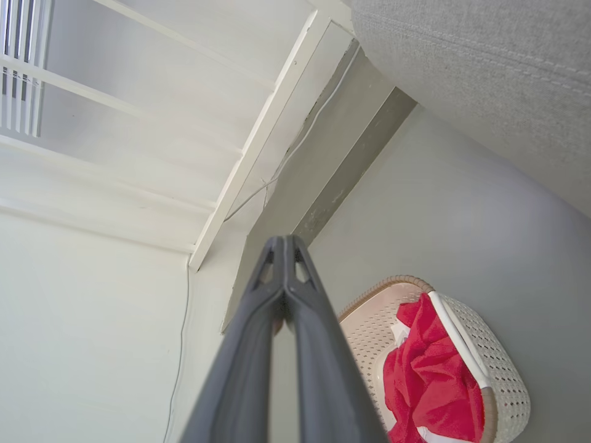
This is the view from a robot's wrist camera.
the depth at the point at (524, 222)? No need to be exact.
Answer: 17 inches
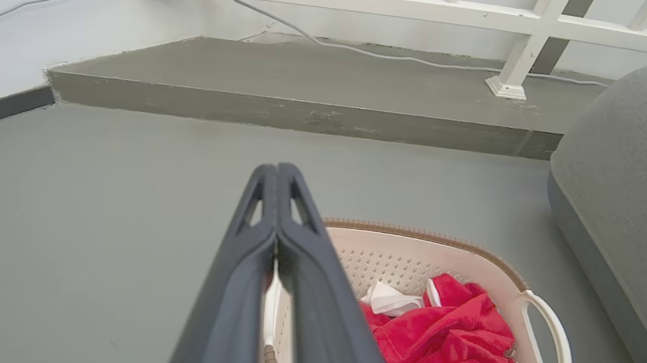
the depth at the point at (119, 148)? No need to be exact.
Answer: 27 inches
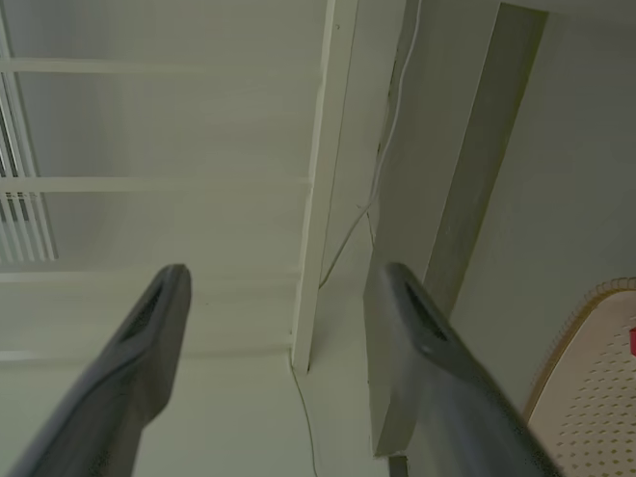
the depth at the point at (271, 202)? No need to be exact.
Answer: 43 inches
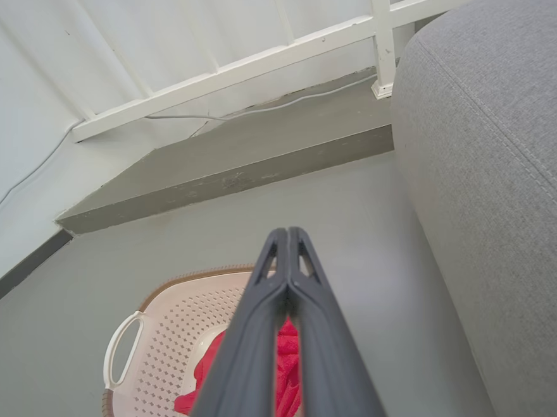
the depth at the point at (183, 284)? No need to be exact.
Answer: 19 inches
